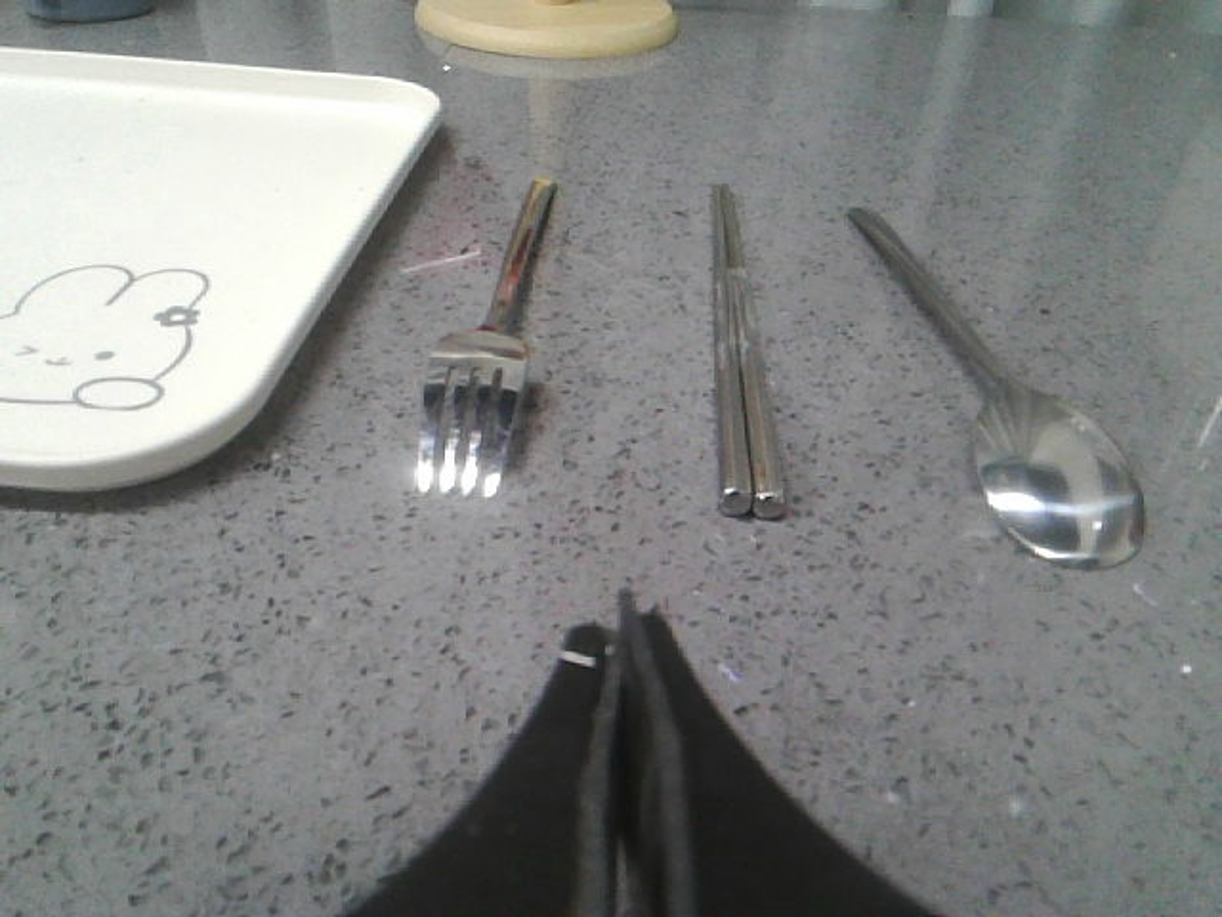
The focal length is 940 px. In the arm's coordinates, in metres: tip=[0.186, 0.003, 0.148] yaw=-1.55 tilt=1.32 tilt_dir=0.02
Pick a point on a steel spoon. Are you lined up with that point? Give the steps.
Steel spoon: pixel (1022, 432)
Where the gripper would land if lowered vertically: (628, 878)
Offset right in the image ≈ 0.100 m
Offset up in the image ≈ 0.118 m
Image right, in the arm's axes = (cos(yaw), sin(yaw)) = (cos(-1.55), sin(-1.55)) = (0.021, -1.000)
Image up, in the arm's axes = (-sin(yaw), cos(yaw)) = (1.000, 0.021)
Move = offset right · image right + offset up · image up = 0.100 · (0.021, -1.000) + 0.118 · (1.000, 0.021) = (0.120, -0.098) m
Target = tip + move = (0.186, 0.003) + (0.120, -0.098) = (0.306, -0.095) m
Length of the move = √(0.120² + (-0.098)²) = 0.155 m
Lined up (within 0.02 m)? 0.155 ≥ 0.02, so no
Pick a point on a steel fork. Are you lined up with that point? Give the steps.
Steel fork: pixel (480, 375)
Where the gripper would land if lowered vertically: (628, 878)
Offset right in the image ≈ -0.034 m
Offset up in the image ≈ 0.114 m
Image right, in the arm's axes = (cos(yaw), sin(yaw)) = (cos(-1.55), sin(-1.55)) = (0.021, -1.000)
Image up, in the arm's axes = (-sin(yaw), cos(yaw)) = (1.000, 0.021)
Move = offset right · image right + offset up · image up = -0.034 · (0.021, -1.000) + 0.114 · (1.000, 0.021) = (0.113, 0.036) m
Target = tip + move = (0.186, 0.003) + (0.113, 0.036) = (0.299, 0.039) m
Length of the move = √(0.113² + 0.036²) = 0.119 m
Lined up (within 0.02 m)? 0.119 ≥ 0.02, so no
